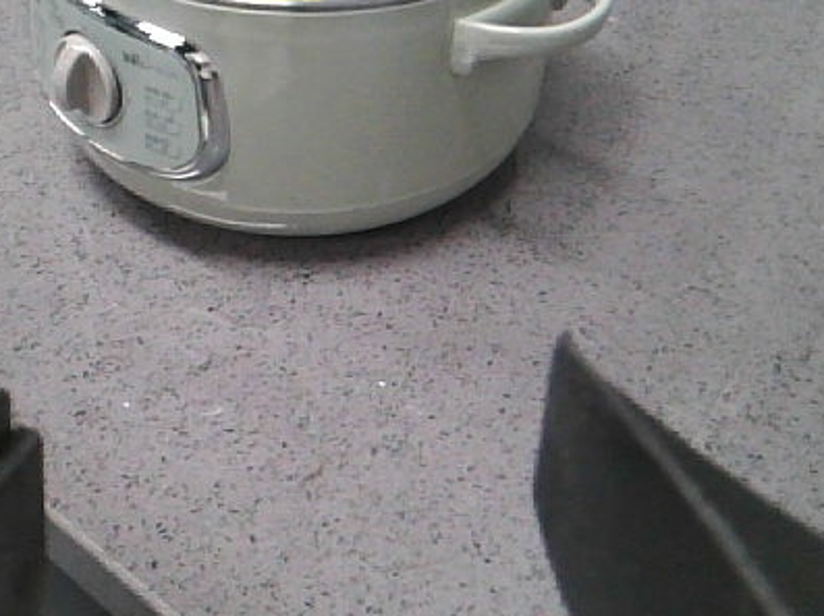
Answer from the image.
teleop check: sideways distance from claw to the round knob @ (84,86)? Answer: 7.9 centimetres left
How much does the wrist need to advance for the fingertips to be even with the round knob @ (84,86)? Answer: 31.0 centimetres
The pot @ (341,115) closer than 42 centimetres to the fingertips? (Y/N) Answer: Y
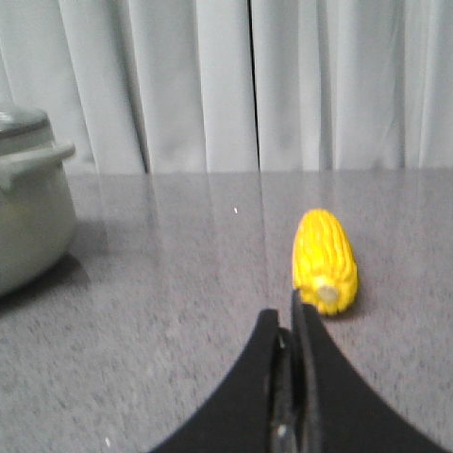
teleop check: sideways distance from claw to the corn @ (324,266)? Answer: 2.8 centimetres right
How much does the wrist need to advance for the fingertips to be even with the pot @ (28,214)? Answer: 26.8 centimetres
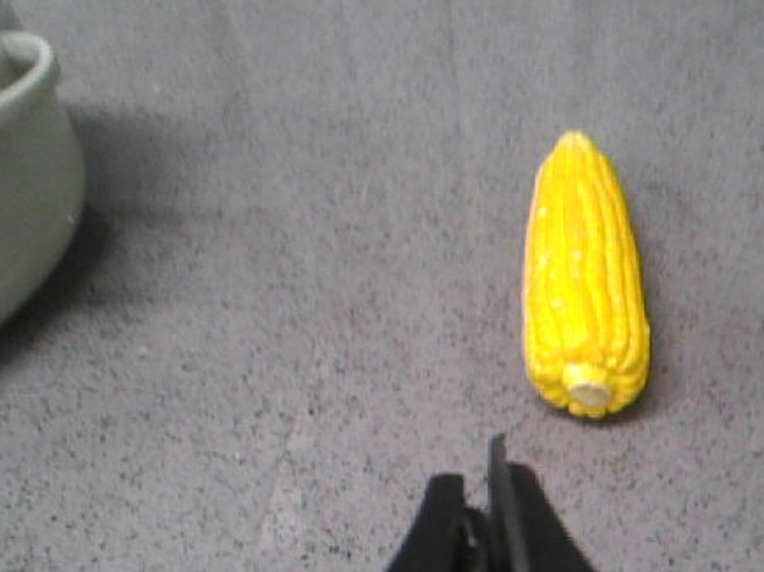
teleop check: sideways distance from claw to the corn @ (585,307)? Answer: 4.1 centimetres right
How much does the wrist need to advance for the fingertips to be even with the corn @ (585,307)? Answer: 22.0 centimetres
